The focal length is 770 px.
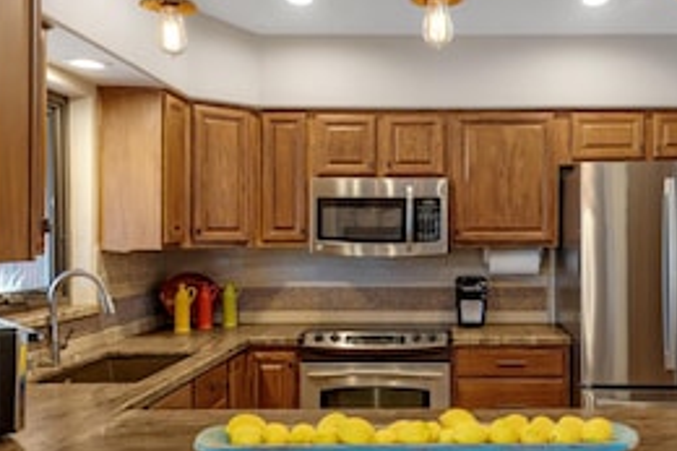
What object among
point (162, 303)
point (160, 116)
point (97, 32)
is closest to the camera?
point (97, 32)

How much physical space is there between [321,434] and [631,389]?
7.78ft

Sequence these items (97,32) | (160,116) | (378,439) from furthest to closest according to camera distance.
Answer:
(160,116), (97,32), (378,439)

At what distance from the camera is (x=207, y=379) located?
3.38 m

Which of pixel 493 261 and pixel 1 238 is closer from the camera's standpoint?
pixel 1 238

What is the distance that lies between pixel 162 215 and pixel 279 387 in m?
1.03

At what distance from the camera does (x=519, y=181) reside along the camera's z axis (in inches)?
166

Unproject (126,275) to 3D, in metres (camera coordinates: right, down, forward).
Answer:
(-1.06, 0.26, 4.12)

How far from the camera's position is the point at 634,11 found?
398 centimetres

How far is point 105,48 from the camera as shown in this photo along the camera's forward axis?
10.1 ft

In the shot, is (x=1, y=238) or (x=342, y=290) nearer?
(x=1, y=238)

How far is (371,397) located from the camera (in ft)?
12.8

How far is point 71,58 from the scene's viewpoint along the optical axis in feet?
10.7

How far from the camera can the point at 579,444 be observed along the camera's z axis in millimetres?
1364

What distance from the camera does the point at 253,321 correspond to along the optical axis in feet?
15.5

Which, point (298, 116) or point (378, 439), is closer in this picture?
point (378, 439)

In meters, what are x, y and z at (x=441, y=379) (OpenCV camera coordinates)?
(0.53, 0.78, 3.82)

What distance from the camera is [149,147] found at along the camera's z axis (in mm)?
3806

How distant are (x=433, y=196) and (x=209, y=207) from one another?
120cm

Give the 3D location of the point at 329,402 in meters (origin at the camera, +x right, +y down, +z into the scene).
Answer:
(-0.03, 0.91, 3.93)

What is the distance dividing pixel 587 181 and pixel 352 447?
253 cm

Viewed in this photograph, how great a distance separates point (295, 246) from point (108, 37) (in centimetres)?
166

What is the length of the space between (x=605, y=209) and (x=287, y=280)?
2.04 metres
